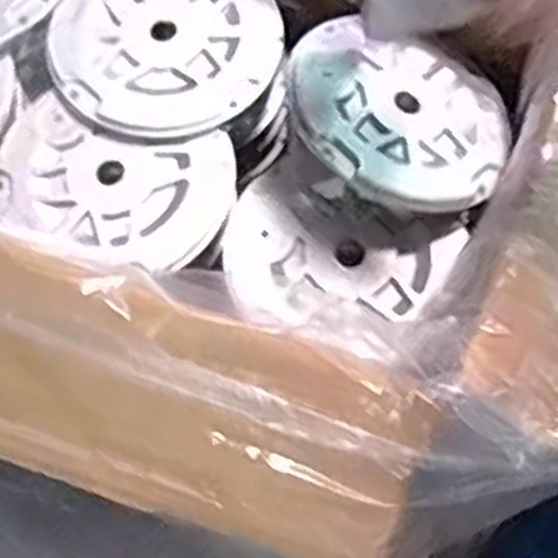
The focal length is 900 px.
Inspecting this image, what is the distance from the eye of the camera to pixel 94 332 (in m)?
0.439

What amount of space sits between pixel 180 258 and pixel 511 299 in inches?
7.50

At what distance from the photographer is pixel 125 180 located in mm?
531

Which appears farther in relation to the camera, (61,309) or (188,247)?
(188,247)

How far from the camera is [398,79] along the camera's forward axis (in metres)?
0.536

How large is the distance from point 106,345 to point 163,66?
0.621ft

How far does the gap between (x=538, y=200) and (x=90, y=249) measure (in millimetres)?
245

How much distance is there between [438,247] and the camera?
51.4 centimetres

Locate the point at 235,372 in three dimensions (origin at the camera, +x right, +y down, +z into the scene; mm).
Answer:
(-20, 45, 431)

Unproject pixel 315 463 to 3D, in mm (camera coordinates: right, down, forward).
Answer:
(19, 93, 442)

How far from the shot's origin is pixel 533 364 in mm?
434

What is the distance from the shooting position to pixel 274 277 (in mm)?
503

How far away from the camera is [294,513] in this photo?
0.456 meters

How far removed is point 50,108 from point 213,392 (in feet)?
0.711

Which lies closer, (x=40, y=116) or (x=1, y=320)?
(x=1, y=320)

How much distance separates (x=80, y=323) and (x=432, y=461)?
7.18 inches

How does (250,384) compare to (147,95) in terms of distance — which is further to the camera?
(147,95)

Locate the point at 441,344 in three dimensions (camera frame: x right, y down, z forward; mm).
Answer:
(77, 31, 420)

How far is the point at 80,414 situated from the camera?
462 millimetres

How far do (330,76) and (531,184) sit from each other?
0.136 meters

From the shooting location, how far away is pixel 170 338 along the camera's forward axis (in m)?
0.432
